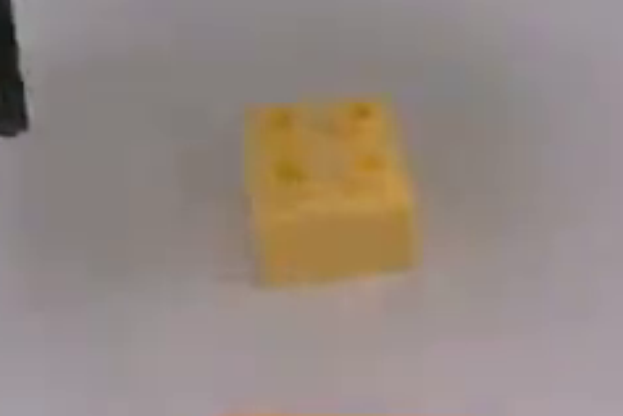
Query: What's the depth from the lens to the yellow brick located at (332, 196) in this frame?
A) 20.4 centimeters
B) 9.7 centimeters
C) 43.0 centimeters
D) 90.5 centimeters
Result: A
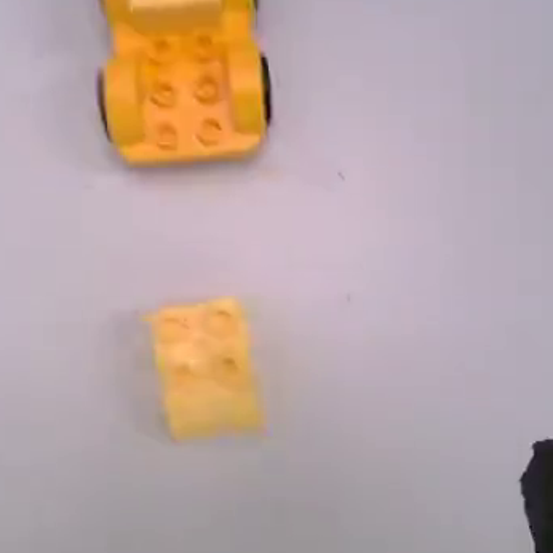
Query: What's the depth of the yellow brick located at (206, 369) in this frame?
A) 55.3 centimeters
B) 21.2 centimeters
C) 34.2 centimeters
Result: B
